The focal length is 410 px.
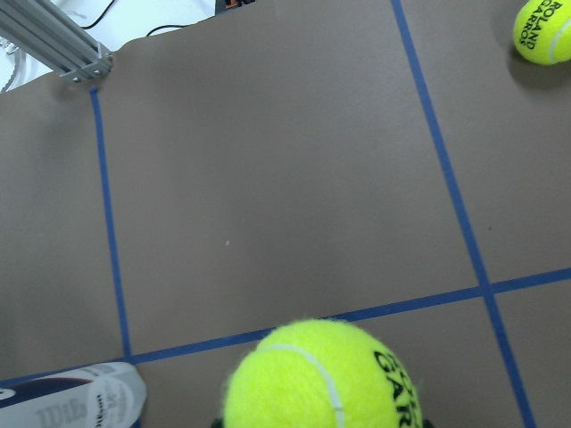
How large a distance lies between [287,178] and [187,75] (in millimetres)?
194

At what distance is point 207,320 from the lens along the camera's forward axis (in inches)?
18.16

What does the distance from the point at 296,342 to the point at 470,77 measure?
0.400 meters

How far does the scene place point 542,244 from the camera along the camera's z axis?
392mm

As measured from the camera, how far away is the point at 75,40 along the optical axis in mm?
498

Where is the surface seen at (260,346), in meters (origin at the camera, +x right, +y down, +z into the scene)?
(-0.010, 0.053, 0.166)

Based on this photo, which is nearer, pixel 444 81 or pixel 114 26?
pixel 444 81

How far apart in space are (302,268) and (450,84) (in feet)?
0.831

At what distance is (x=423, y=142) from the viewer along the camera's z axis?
0.437m

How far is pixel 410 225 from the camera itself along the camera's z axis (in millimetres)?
425

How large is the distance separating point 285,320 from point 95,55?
40.9cm

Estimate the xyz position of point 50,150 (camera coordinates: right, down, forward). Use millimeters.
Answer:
(-318, -86, 560)

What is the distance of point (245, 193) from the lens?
478mm

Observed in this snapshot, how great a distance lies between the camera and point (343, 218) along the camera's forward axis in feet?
1.459

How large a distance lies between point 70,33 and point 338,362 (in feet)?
1.692

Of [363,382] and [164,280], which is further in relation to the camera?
[164,280]

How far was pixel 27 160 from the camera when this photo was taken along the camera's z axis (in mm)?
568

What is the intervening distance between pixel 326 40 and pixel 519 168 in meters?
0.254

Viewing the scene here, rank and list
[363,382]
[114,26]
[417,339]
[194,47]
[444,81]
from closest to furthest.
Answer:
1. [363,382]
2. [417,339]
3. [444,81]
4. [194,47]
5. [114,26]

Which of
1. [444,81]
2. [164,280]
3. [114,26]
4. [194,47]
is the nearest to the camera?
[444,81]

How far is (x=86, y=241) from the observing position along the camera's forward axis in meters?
0.520

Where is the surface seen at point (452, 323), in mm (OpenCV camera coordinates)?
(163, 107, 400)
